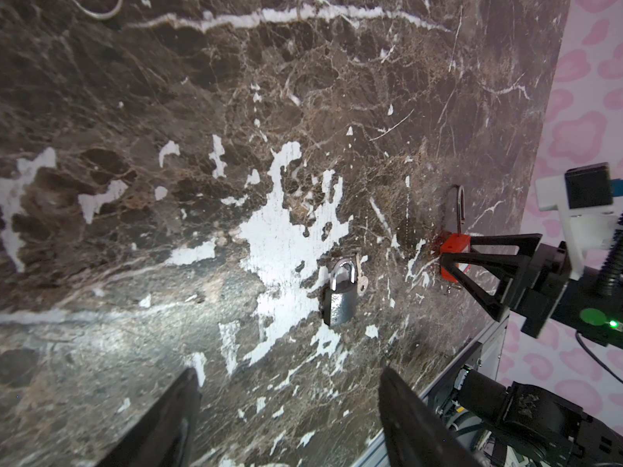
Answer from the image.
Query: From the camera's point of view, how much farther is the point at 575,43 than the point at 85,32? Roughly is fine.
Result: ~0.47 m.
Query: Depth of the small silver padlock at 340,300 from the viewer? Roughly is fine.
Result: ~0.21 m.
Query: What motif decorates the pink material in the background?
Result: Hearts in shades of pink
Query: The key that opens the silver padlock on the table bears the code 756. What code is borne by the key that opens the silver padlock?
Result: The key bears the code 756.
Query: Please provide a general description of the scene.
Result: A silver padlock lies on a dark brown surface with irregular white patches. To the right, a black robotic gripper is positioned at a red padlock, and pink material is visible behind it. The dark fingers of the camera's own gripper appear at the lower edge.
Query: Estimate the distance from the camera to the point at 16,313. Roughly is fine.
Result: ~0.09 m.
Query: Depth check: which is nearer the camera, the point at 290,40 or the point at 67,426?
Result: The point at 67,426.
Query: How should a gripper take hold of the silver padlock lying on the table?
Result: Grip its body firmly by opposite sides
